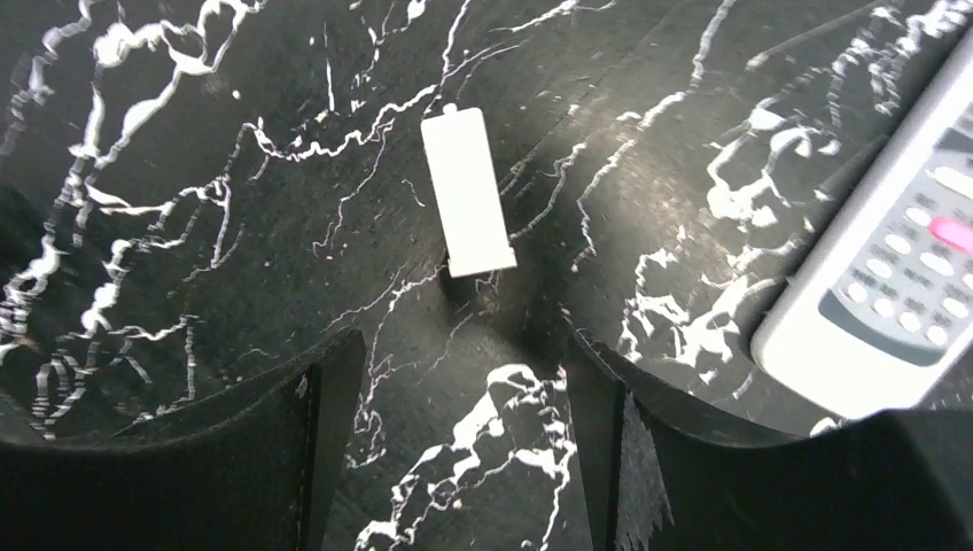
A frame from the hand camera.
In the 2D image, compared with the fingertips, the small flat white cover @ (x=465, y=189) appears higher.
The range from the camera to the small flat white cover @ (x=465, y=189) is 7.6 inches.
